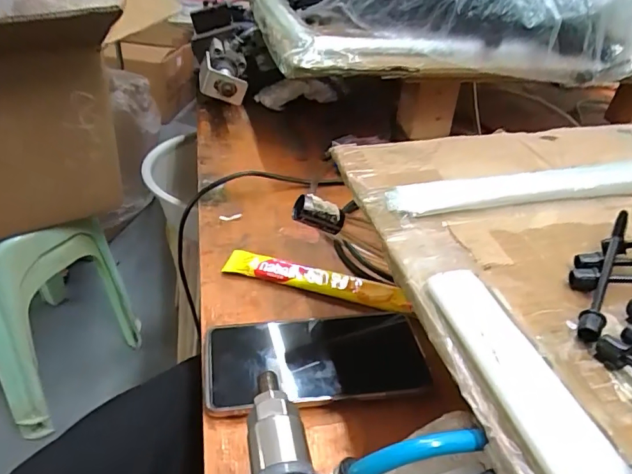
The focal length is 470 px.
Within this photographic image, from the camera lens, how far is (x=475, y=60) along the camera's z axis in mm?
596

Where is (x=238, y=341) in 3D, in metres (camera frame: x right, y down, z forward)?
(-0.059, 0.080, 0.362)

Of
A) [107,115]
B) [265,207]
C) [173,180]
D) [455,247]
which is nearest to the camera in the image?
[455,247]

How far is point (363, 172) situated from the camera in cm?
34.9

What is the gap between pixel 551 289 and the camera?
0.804ft

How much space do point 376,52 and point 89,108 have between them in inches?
19.77

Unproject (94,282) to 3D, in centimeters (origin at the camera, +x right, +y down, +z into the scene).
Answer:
(-68.3, 13.9, 144.5)

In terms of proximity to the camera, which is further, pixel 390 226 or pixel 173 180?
pixel 173 180

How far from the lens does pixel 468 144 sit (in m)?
0.40

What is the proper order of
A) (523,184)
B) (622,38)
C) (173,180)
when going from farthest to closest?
(173,180), (622,38), (523,184)

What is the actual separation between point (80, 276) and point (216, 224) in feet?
3.68

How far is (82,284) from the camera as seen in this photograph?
1.42 m

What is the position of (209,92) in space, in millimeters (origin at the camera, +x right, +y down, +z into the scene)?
(-152, -206, 673)

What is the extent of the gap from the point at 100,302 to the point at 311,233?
1.14 m

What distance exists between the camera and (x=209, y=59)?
69.0 cm

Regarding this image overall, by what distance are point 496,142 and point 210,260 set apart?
277 millimetres

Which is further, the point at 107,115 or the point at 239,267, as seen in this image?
the point at 107,115

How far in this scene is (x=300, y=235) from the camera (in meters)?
0.49

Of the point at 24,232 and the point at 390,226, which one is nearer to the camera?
the point at 390,226

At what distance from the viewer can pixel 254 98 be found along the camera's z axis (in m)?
0.77

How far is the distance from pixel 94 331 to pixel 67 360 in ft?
0.35

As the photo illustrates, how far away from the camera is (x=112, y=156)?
34.86 inches

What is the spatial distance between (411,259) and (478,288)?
4.4cm
